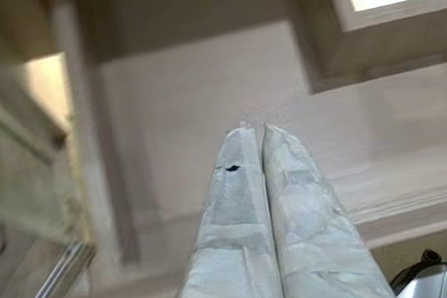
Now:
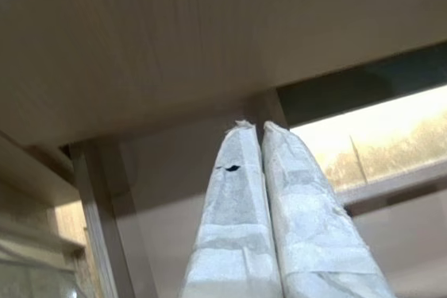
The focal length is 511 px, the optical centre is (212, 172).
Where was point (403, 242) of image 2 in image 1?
out of view
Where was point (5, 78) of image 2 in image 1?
out of view
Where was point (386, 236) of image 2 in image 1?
[442, 97]
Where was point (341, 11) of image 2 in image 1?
out of view
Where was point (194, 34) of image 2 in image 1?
out of view
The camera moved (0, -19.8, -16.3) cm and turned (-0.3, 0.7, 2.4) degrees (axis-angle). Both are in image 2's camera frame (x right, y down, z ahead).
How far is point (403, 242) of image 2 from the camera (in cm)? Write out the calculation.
Same point in image 1: out of view, so can't triangulate
Estimated depth ≈ 76.2 cm
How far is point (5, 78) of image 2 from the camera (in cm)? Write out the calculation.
Same point in image 1: out of view, so can't triangulate
Estimated depth ≈ 39.5 cm
